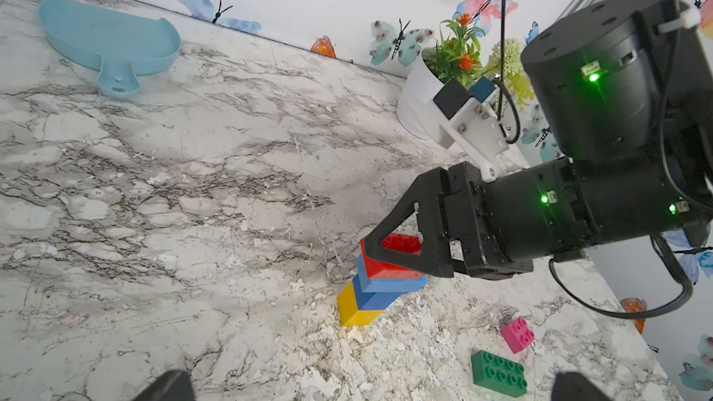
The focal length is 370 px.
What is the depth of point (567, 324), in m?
0.571
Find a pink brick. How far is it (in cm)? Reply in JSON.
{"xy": [516, 333], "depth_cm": 47.8}
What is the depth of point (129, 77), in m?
0.411
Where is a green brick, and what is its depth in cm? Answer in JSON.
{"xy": [498, 374], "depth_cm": 42.5}
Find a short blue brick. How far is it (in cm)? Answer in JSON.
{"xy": [369, 301], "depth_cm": 33.8}
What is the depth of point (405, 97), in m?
0.673
